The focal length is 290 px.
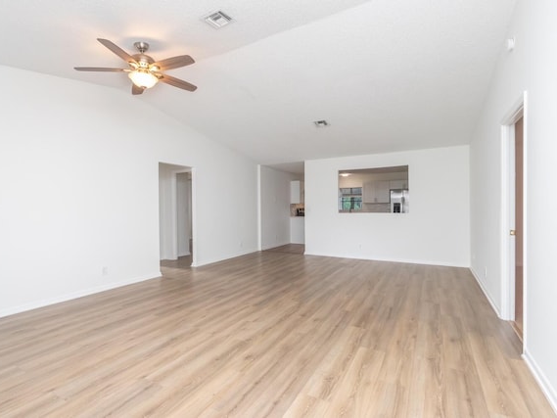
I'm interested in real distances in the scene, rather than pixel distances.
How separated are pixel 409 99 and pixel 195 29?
10.0 feet

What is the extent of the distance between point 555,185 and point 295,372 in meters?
2.06

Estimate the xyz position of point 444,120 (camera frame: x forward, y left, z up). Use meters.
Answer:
(4.87, -2.71, 1.44)

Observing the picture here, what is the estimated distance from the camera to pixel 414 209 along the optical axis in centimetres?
642

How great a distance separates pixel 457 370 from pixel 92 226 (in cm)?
459

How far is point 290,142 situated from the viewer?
20.6 feet

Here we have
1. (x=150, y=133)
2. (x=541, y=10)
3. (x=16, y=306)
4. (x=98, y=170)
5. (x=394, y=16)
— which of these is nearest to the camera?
(x=541, y=10)

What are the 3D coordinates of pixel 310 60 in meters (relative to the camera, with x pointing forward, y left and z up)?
(3.50, -0.38, 1.78)

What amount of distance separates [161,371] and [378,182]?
8.24m

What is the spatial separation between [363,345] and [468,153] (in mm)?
5045

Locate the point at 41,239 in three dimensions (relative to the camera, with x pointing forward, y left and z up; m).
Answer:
(3.60, 3.01, -0.38)

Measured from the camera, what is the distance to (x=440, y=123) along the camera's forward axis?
16.4 ft

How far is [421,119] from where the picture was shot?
192 inches

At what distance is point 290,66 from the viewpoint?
3.65 meters

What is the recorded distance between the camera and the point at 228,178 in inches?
276

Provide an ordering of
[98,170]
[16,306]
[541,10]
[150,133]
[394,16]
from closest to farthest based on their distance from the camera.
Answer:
[541,10], [394,16], [16,306], [98,170], [150,133]

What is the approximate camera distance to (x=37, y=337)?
8.98 feet

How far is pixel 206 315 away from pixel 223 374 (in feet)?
4.11

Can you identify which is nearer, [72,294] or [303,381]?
[303,381]

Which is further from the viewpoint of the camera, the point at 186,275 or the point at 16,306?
the point at 186,275

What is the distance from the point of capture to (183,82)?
3.22 metres

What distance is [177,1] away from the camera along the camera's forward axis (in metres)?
2.45

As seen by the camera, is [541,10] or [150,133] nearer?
[541,10]
